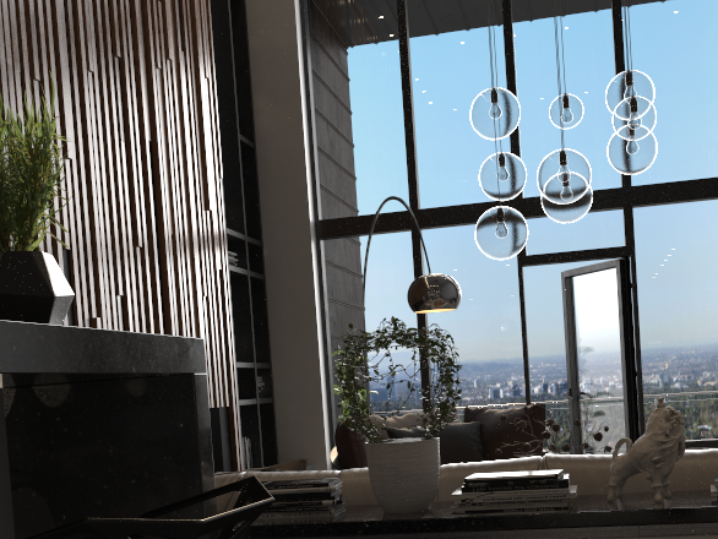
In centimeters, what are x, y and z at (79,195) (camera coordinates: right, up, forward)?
(-142, 37, 554)

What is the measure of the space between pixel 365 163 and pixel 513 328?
74.4 inches

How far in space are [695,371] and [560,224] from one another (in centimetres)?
161

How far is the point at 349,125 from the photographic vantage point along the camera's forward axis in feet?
30.9

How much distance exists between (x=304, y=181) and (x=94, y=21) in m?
3.38

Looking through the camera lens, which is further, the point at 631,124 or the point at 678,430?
the point at 631,124

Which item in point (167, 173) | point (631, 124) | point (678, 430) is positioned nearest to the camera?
point (678, 430)

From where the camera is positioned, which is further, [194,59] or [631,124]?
[194,59]

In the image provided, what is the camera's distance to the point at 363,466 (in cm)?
654

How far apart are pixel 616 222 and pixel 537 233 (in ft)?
2.08

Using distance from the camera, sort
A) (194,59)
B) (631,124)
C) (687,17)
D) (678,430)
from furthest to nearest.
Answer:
(687,17) → (194,59) → (631,124) → (678,430)

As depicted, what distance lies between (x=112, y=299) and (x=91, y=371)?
4687mm

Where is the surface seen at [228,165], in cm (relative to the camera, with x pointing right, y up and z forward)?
(-105, 81, 881)

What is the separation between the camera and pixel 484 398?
29.4 feet

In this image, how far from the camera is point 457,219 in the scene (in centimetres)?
904

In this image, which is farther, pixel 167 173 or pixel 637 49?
pixel 637 49

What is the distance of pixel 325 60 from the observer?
9.52m

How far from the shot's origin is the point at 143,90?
6483 mm

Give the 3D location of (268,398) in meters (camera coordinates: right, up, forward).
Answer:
(-0.75, -1.08, 8.92)

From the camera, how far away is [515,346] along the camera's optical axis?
8.95m

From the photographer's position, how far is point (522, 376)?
892 cm

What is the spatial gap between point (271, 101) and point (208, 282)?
253cm

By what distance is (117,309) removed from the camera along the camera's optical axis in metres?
5.82
